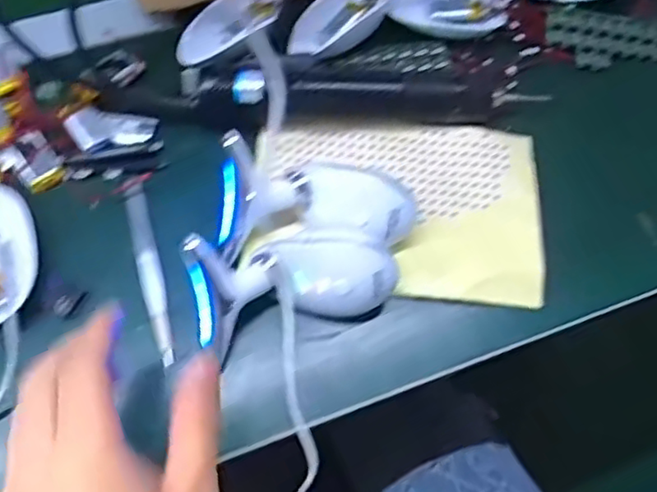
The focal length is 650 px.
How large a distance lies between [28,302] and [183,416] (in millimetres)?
152

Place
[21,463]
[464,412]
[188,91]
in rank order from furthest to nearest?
1. [464,412]
2. [188,91]
3. [21,463]

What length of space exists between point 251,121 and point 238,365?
16.4cm

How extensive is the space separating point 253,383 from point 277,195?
11.1 cm

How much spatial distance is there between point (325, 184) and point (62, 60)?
0.588 feet

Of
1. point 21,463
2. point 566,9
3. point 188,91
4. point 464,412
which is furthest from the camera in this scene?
point 464,412

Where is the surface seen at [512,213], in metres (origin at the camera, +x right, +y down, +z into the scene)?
(0.121, -0.021, 0.425)

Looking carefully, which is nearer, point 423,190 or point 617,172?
point 423,190

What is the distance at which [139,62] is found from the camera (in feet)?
1.45

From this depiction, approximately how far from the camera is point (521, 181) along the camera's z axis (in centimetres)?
42.8

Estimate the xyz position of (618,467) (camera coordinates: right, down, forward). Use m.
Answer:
(0.482, 0.367, 1.112)

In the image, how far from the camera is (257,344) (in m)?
0.38

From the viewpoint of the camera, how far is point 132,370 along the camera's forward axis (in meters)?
0.42

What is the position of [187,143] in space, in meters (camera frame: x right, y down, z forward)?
(-0.094, -0.069, 0.425)

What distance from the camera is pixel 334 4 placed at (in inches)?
18.11

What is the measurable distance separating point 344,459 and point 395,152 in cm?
32.6

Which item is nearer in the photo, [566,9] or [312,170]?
[312,170]

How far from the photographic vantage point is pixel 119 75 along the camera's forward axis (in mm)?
426

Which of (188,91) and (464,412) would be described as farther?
(464,412)

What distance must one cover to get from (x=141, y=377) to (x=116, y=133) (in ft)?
0.53

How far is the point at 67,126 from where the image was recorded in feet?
1.36

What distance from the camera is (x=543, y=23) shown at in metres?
0.46

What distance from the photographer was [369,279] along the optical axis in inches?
14.40
